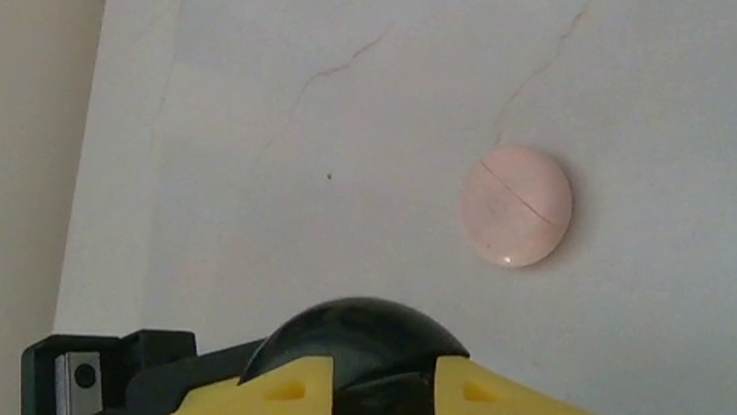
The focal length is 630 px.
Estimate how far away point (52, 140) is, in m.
0.73
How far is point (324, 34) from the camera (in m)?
0.40
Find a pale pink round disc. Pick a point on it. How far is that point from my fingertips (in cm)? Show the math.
Where the fingertips would meet: at (387, 394), depth: about 9.4 cm
Pale pink round disc: at (515, 198), depth: about 24.6 cm
Ahead = object depth - fingertip depth = 24.6 - 9.4 = 15.2 cm
Right of the fingertips: about 5.3 cm
Down from the fingertips: about -2.1 cm
Straight-line distance = sqrt(ahead^2 + right^2 + down^2) = sqrt(15.2^2 + 5.3^2 + (-2.1)^2) = 16.2 cm
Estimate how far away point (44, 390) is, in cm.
15.0
